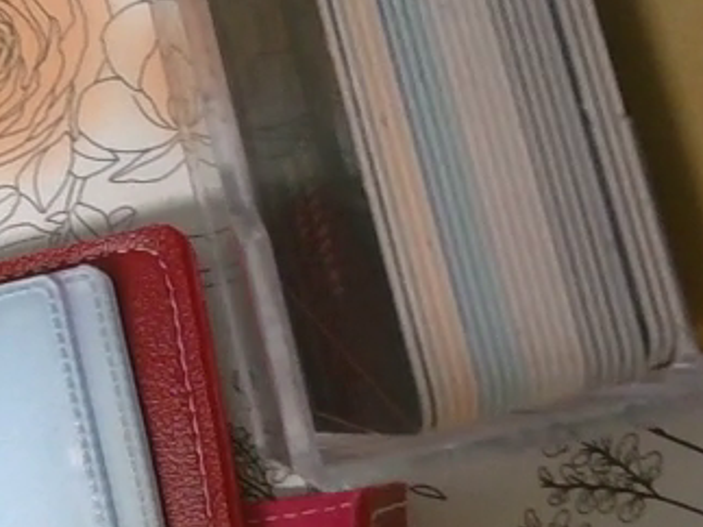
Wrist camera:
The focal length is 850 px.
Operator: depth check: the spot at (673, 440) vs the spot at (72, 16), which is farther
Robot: spot at (72, 16)
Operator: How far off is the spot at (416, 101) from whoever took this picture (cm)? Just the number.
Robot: 12.1
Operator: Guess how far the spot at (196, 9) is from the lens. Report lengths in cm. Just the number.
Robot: 13.0
